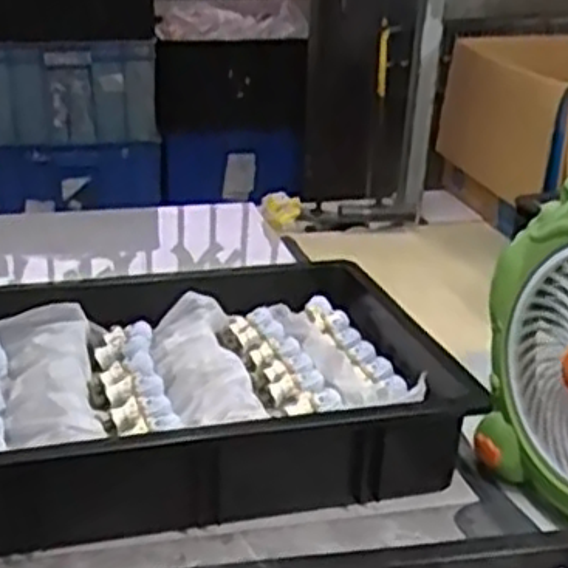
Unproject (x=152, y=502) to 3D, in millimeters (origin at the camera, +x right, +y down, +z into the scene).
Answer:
(-96, 160, 655)

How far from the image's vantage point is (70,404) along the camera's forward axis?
723 mm

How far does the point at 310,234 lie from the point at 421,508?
0.749 metres

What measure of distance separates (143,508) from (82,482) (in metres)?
0.056

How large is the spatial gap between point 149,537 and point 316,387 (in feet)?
0.639

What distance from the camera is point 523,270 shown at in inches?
27.44

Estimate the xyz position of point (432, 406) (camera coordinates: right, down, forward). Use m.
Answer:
(0.111, 0.091, 0.676)

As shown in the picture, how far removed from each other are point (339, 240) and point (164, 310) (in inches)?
20.38

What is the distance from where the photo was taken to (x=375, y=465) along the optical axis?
0.686m

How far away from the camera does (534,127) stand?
55.94 inches

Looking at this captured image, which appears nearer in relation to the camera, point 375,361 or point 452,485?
point 452,485

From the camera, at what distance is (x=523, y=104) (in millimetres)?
1392

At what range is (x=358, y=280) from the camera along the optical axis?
962mm

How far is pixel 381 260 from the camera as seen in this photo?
1382 mm

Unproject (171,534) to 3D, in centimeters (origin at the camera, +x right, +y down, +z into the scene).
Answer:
(-8.5, 18.9, 67.4)

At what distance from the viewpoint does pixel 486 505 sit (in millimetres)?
713

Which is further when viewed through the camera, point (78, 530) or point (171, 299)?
point (171, 299)

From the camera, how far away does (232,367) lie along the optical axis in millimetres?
792

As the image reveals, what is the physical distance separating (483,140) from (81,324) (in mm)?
777

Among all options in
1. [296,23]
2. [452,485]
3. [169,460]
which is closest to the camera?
[169,460]

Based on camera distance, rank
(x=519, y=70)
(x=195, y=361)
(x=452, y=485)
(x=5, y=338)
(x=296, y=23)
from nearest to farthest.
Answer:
(x=452, y=485) → (x=195, y=361) → (x=5, y=338) → (x=519, y=70) → (x=296, y=23)

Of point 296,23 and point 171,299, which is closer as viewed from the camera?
point 171,299

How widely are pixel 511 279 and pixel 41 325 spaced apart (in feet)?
1.577
